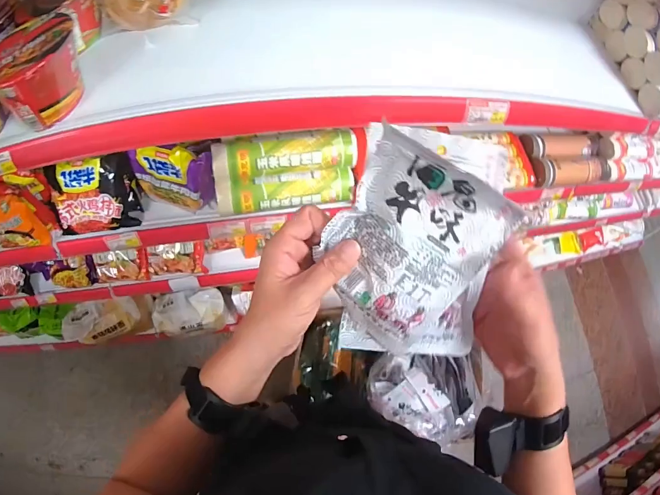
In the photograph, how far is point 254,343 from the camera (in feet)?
0.94

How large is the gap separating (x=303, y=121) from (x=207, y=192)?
227mm

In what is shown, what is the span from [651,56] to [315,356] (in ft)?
3.53

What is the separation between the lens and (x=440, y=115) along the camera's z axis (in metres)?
0.71

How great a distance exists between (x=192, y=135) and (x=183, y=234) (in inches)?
7.36

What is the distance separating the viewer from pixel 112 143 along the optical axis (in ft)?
2.21

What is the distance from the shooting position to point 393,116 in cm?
71.9

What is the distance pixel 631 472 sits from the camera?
937 millimetres

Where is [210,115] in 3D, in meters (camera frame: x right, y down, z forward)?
(-0.232, -0.248, 0.687)

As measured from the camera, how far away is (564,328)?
145.6 centimetres

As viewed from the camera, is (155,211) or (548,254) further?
(548,254)

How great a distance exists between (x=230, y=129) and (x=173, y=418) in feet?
1.80

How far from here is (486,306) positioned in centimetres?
32.6

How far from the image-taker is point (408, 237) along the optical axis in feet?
0.89

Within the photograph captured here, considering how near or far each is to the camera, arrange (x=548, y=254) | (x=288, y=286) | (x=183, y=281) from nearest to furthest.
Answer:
1. (x=288, y=286)
2. (x=183, y=281)
3. (x=548, y=254)

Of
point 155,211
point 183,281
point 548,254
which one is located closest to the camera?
point 155,211

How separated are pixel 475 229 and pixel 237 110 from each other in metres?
0.57

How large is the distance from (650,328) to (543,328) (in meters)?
1.85

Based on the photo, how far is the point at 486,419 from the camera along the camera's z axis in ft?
0.94

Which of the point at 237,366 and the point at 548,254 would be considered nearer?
the point at 237,366

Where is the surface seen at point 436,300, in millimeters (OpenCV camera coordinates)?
(81, 41, 288)

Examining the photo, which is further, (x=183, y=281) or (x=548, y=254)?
(x=548, y=254)

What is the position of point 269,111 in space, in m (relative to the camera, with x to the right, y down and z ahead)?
(-0.119, -0.258, 0.705)
